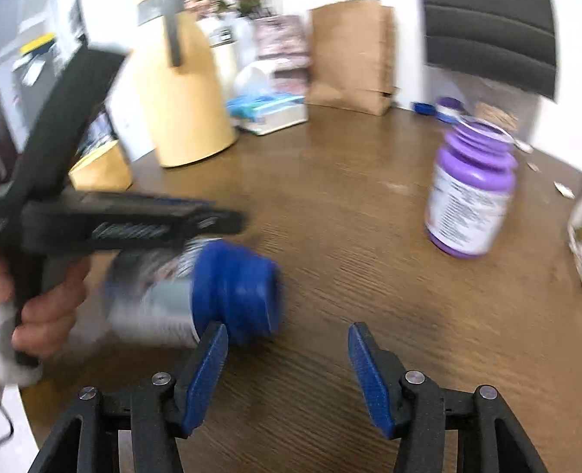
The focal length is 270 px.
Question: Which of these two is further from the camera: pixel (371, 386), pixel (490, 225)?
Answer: pixel (490, 225)

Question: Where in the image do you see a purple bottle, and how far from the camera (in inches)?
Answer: (470, 192), 5.6 inches

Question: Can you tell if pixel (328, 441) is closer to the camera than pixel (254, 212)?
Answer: yes

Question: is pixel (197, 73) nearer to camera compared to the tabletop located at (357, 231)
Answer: no

